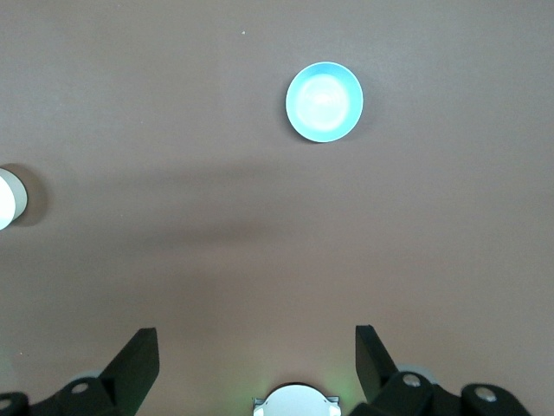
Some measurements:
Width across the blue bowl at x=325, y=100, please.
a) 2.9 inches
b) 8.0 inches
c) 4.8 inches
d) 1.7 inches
c)
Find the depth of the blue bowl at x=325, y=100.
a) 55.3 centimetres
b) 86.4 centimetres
a)
